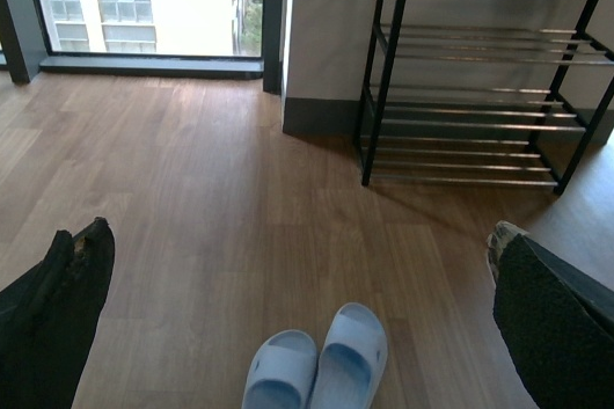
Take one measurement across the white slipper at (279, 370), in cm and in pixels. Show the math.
Real size ≈ 7.9 cm
Endpoints: (252, 365), (313, 378)
Size in the image = √((313 - 252)² + (378 - 365)²) = 62 px
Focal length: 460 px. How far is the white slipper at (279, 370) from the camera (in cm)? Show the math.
Distance = focal length · real size / size in the image = 460 · 7.9 / 62 = 58.6 cm
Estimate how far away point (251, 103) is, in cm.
124.2
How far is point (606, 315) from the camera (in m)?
0.070
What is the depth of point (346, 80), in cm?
106.0
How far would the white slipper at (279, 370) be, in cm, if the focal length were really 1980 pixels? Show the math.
Distance = focal length · real size / size in the image = 1980 · 7.9 / 62 = 252.3 cm
